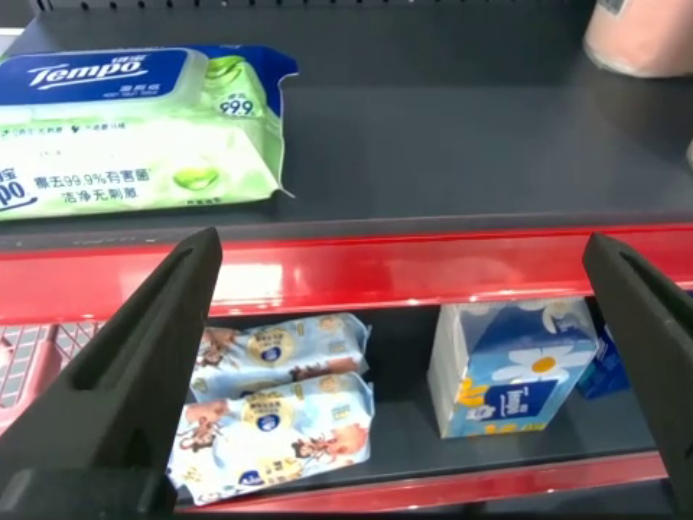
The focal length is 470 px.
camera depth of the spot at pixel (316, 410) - 20.6 inches.
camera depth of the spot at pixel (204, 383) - 22.4 inches.
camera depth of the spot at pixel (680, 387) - 3.2 inches.
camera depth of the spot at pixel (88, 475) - 2.6 inches.
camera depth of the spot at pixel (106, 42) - 16.1 inches.
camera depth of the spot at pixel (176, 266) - 4.4 inches.
